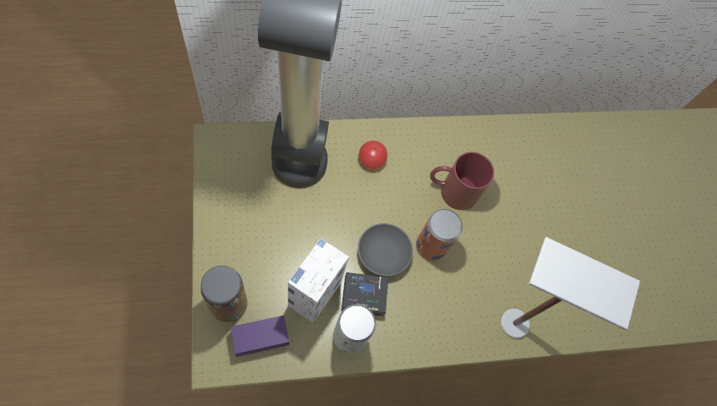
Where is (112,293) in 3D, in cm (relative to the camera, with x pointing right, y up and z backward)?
(-76.9, -28.1, -182.4)

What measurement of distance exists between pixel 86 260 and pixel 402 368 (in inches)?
48.06

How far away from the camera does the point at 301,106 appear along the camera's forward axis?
0.943 m

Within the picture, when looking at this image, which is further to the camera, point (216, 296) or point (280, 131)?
point (280, 131)

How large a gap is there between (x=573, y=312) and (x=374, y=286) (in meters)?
0.410

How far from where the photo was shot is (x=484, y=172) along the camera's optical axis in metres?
1.201

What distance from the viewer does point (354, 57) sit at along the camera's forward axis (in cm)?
136.7

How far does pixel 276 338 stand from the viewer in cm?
105.9

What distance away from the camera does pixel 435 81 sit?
1492mm

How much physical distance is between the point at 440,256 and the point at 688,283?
538 millimetres

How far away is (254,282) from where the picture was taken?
44.44 inches

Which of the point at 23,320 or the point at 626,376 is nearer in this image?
the point at 23,320

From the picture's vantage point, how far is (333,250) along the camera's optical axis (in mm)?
999

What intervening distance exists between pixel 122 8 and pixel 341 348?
1789 mm

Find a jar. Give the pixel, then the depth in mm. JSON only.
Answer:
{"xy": [224, 293], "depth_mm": 972}

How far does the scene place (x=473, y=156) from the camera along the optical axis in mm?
1185

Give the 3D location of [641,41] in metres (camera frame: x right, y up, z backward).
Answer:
(0.688, 0.394, -1.421)

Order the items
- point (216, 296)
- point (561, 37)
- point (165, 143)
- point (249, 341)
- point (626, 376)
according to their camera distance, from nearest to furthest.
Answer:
1. point (216, 296)
2. point (249, 341)
3. point (561, 37)
4. point (626, 376)
5. point (165, 143)
